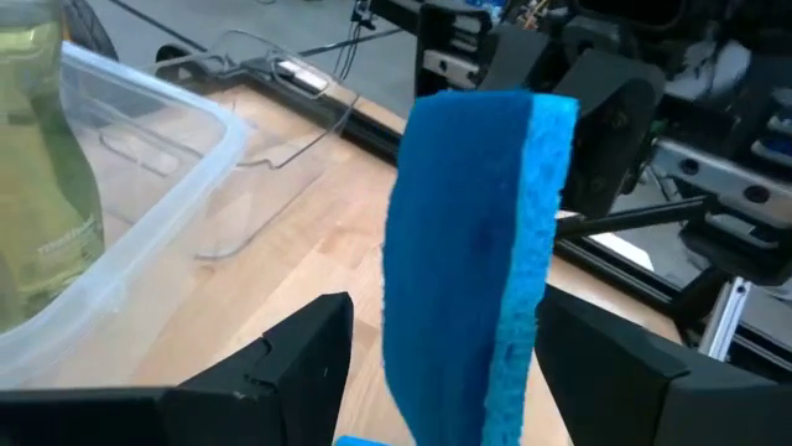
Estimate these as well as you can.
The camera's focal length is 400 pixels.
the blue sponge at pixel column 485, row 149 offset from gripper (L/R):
0.9 centimetres right
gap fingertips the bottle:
20.7 centimetres
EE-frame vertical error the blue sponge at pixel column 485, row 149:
4.1 centimetres up
